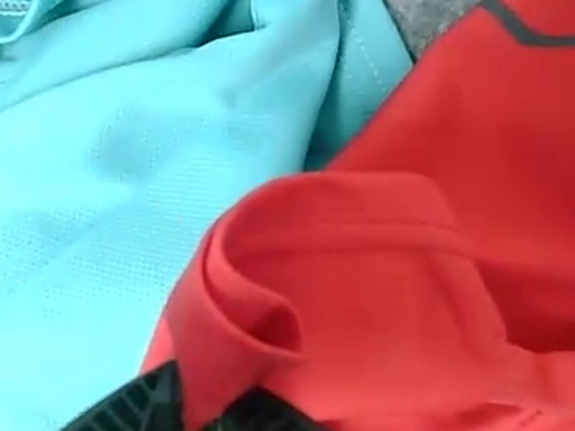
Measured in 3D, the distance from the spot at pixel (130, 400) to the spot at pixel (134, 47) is ten centimetres.
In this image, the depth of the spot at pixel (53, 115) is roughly seventeen centimetres.
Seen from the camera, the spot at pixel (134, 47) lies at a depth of eighteen centimetres.
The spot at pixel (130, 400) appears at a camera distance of eleven centimetres.
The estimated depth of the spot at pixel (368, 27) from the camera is nineteen centimetres.
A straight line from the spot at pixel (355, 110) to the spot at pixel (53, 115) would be eight centimetres long.
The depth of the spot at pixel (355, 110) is nineteen centimetres.
